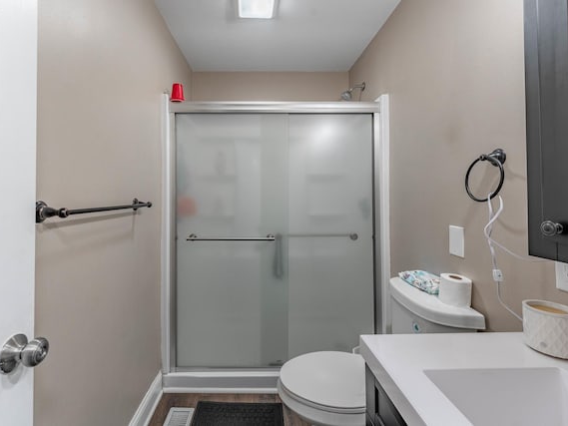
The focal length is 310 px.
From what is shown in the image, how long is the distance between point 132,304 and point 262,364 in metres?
0.98

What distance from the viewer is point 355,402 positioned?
3.78ft

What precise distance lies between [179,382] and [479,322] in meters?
1.75

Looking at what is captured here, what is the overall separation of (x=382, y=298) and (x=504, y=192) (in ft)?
3.95

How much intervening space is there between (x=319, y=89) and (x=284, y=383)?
236 centimetres

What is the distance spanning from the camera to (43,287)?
873 millimetres

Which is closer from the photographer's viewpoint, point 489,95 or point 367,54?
point 489,95

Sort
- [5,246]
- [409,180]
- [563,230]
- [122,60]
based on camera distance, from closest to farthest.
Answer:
1. [5,246]
2. [563,230]
3. [122,60]
4. [409,180]

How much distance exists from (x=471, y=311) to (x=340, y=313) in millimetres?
1032

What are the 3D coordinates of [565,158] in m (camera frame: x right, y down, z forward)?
(0.67, -0.13, 0.73)

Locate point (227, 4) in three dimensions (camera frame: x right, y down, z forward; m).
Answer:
(-0.33, -1.21, 1.77)

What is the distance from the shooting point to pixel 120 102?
52.4 inches

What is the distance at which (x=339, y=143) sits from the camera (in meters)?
2.04

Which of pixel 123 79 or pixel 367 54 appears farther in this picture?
pixel 367 54

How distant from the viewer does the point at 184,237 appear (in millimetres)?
2008

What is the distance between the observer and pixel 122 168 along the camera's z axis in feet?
4.42

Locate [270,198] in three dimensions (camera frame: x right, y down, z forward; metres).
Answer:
(-0.09, -0.10, 2.02)

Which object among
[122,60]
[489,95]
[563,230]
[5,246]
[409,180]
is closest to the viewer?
[5,246]

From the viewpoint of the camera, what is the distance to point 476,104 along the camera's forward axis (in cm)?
115

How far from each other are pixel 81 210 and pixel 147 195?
73 cm

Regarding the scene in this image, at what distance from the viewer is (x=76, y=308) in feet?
3.38

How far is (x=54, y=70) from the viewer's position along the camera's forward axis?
0.91m

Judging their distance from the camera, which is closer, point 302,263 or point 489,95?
point 489,95
